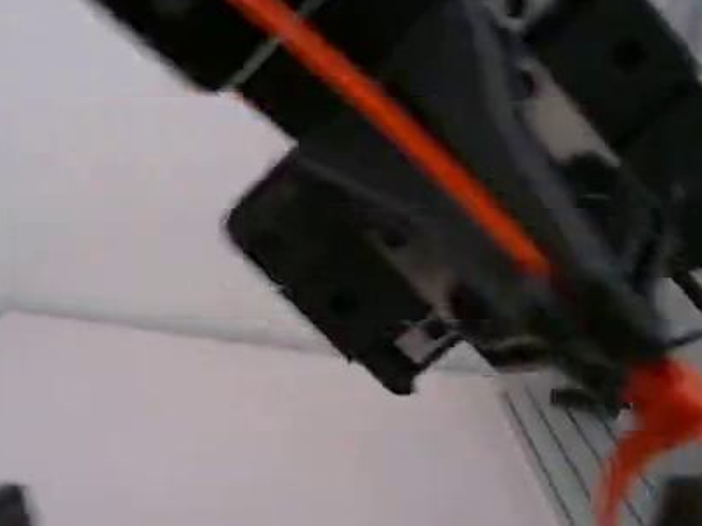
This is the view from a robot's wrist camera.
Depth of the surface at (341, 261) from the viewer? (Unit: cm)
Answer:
I'd estimate 15.5 centimetres.
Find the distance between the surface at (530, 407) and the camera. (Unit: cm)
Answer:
It's about 86.4 centimetres away.
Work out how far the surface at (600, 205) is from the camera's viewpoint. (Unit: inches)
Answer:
Maybe 5.2 inches.
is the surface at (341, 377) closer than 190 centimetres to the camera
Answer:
yes
